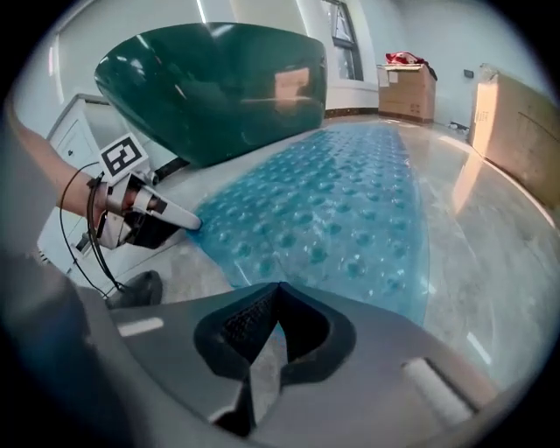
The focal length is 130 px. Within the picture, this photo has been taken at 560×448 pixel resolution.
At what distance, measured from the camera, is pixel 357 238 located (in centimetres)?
14.5

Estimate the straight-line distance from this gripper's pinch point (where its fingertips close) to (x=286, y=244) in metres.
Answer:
0.059

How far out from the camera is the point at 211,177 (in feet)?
1.444

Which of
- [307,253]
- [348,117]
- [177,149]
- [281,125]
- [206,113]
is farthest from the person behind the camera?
[348,117]

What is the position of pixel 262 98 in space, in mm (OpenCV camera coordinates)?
(-73, -505, 444)

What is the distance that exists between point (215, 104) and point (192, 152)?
230 mm

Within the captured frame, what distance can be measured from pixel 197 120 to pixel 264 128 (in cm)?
29.1

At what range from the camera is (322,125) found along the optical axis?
795mm

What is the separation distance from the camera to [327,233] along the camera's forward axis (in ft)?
0.515

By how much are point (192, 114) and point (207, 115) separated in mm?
59

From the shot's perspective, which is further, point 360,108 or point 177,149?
point 360,108

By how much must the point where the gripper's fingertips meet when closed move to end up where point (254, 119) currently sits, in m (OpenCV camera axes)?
(-0.101, -0.479, 0.383)

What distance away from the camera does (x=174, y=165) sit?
75.9 cm

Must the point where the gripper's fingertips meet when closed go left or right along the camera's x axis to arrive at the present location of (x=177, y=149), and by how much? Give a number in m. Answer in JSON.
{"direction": "left", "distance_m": 0.441}

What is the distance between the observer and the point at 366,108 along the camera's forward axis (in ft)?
3.915

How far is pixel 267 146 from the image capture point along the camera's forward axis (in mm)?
603

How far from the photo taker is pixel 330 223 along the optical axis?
165mm

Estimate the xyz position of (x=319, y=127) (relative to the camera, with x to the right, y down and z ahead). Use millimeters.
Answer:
(262, -595, 748)

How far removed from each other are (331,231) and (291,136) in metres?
0.692

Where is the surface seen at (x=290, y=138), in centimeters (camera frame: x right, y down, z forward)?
(5.9, -41.4, 62.8)

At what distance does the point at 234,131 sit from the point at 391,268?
0.637 meters

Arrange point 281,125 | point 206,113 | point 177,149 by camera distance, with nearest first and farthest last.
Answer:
1. point 206,113
2. point 177,149
3. point 281,125

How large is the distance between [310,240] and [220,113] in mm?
556

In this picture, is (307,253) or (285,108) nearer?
(307,253)

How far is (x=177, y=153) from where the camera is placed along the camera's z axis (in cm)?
48.1

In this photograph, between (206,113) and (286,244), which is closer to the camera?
(286,244)
